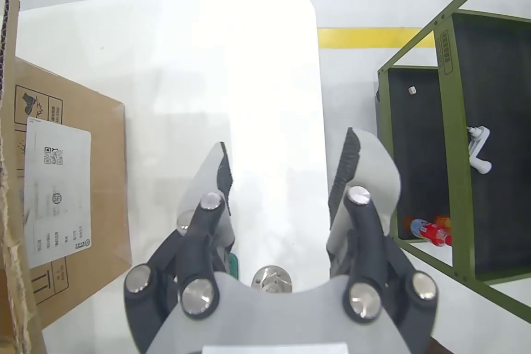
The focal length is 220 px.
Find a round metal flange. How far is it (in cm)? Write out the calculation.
Pixel: (273, 279)
Endpoints: (253, 279), (290, 279)
Span in pixels = 290 − 253 = 37 px
Actual span ≈ 5.1 cm
Depth = focal length × actual span ÷ span in pixels = 220 × 5.1 ÷ 37 = 30.3 cm
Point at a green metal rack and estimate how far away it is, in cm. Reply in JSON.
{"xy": [500, 78], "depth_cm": 54.8}
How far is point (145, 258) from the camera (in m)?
0.301
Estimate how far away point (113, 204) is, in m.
0.278
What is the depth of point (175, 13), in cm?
32.4
